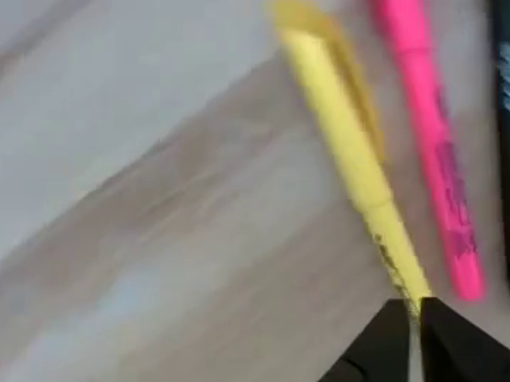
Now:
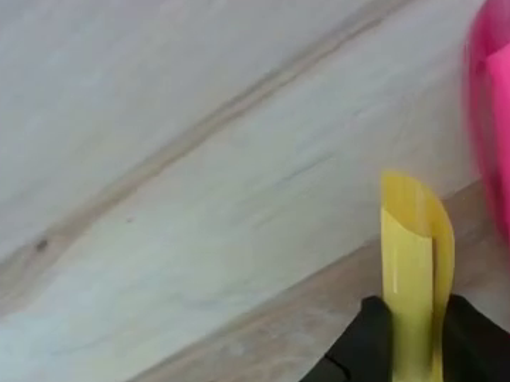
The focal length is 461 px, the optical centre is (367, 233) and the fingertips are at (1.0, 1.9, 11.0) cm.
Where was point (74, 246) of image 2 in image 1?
[1, 84]
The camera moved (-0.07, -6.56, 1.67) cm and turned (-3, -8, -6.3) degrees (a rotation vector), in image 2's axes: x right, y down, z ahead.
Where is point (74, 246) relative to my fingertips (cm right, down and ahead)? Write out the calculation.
Same point in image 1: (1, 84)
Lens distortion: small
Corrected for the turn = (1, 84) rotated by (3, 8, 6.3) degrees = (108, 38)
Disparity in y = 38 - 246 = -208 px
Pixels from centre = 38 - 233 = -195 px
Depth = (focal length * move down - pixels from centre * move ahead) / disparity = (461 * (-6.56) - (-195) * 1.67) / (-208) = (-3024.16 - (-325.65)) / (-208) = -2698.51 / (-208) = 13.0 cm
Right of the camera = (x - centre x) * depth / focal length = (74 - 367) * 13.0 / 461 = -8.3 cm
Down from the camera = (y - centre y) * depth / focal length = (246 - 233) * 13.0 / 461 = 0.4 cm
Offset = (right, down, depth) - fingertips = (-8.3, 0.4, 13.0) - (1.0, 1.9, 11.0) = (-9.3, -1.5, 2.0) cm
Between the fingers? no
